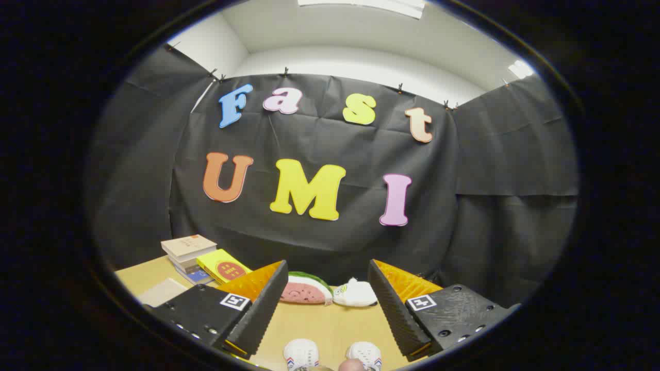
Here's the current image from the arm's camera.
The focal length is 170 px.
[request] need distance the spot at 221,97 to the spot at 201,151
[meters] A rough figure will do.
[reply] 0.50 m
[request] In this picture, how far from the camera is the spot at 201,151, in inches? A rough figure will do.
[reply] 30 in
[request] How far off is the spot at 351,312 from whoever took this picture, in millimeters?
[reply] 455 mm
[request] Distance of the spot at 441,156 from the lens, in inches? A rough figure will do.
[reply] 35 in
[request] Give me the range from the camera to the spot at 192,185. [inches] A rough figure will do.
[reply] 29 in
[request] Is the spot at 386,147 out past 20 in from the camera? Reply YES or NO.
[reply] YES
